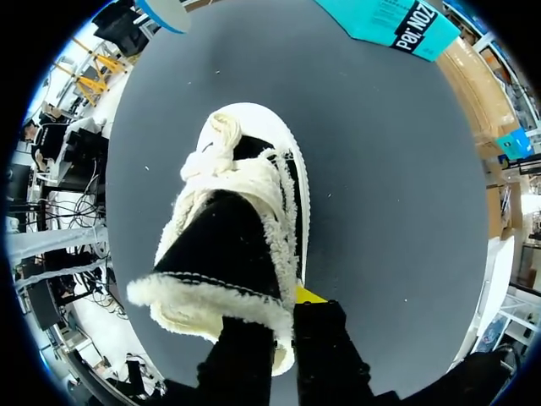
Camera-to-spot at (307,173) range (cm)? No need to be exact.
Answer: 17
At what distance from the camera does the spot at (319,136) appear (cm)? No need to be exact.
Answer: 17
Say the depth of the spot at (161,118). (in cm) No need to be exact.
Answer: 18
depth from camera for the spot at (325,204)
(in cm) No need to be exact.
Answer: 17
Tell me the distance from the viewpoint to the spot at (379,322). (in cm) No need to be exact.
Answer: 17
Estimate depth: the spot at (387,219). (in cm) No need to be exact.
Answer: 17
